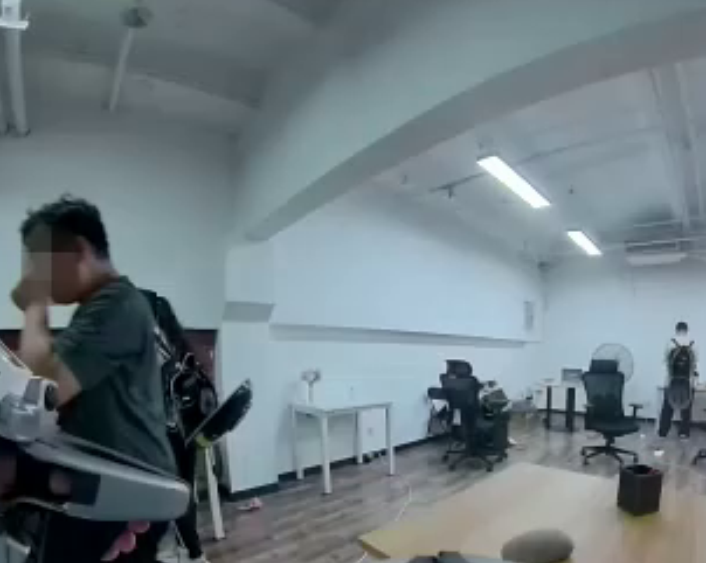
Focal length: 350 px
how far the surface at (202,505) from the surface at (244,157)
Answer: Roughly 286 centimetres.
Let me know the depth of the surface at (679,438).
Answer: Roughly 315 centimetres.
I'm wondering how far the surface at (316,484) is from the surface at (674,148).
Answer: Roughly 504 centimetres.
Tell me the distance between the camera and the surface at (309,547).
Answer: Roughly 179 centimetres.
